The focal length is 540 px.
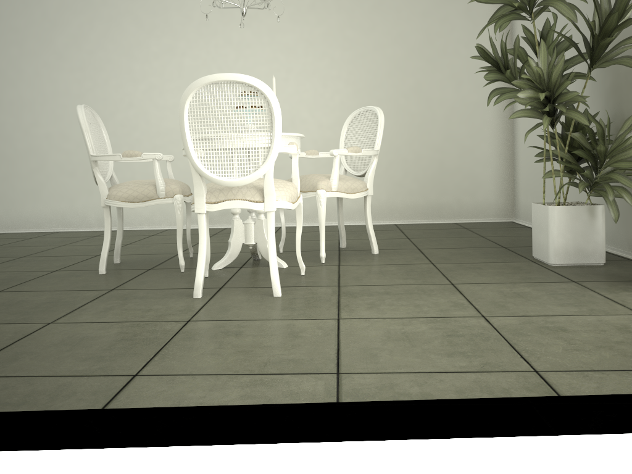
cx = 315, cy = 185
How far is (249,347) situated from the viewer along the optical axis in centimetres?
189

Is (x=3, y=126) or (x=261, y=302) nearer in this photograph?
(x=261, y=302)

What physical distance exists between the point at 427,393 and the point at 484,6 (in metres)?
5.04

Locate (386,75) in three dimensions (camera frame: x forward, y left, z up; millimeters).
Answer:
(5721, -742, 1154)

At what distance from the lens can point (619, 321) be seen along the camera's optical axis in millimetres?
2072

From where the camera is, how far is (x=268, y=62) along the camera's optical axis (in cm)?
577

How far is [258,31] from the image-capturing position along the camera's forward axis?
5762 millimetres

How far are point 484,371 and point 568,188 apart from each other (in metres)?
2.21

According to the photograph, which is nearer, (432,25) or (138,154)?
(138,154)

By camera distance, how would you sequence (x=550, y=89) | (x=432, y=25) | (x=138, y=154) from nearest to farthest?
1. (x=550, y=89)
2. (x=138, y=154)
3. (x=432, y=25)

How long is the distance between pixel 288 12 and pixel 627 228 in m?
3.84

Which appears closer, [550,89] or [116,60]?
[550,89]

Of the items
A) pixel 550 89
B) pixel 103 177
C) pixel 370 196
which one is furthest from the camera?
pixel 370 196

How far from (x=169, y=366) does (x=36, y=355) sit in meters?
0.51

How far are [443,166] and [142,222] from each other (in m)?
3.27

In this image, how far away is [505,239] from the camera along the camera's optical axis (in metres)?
4.36

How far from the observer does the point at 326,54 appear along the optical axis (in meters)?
5.74

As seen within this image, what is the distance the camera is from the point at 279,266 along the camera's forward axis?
134 inches

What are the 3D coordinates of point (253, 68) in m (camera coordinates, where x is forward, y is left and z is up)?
(5.78, 0.66, 1.24)

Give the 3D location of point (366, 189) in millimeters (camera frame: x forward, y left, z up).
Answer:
(3759, -351, -30)

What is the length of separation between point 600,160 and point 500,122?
2.57 metres

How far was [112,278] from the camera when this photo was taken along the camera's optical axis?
3193mm

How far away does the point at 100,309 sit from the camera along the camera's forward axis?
8.13 feet
